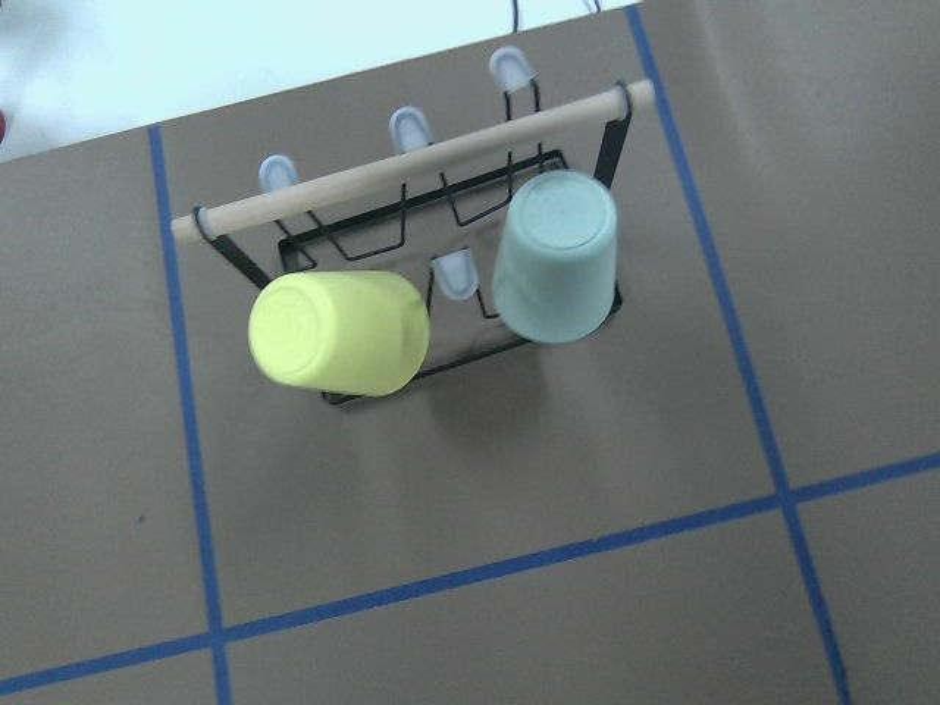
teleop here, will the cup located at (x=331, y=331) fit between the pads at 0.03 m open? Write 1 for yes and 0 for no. 0
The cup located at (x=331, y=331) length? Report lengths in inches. I'd put the cup located at (x=331, y=331) at 4.1 in.
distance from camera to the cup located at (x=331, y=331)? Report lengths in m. 0.347 m.
